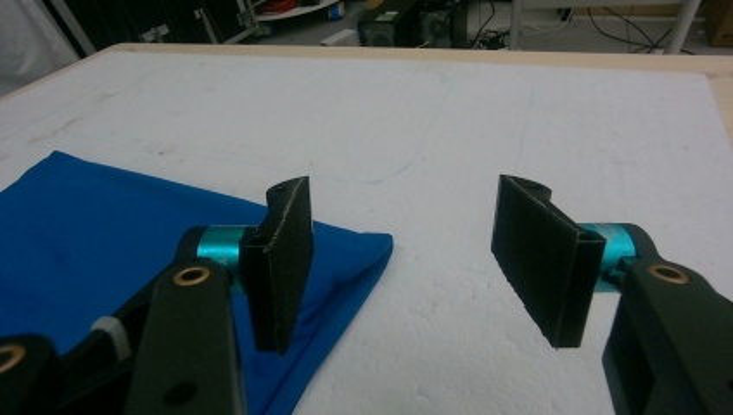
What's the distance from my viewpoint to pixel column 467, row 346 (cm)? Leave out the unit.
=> 17
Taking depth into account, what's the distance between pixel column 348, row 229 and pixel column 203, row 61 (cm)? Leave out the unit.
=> 41
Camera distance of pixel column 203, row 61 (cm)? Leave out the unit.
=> 51
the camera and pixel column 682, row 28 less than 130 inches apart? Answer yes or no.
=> yes
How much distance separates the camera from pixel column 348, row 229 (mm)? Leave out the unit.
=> 236
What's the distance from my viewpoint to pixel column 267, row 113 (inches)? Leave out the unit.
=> 14
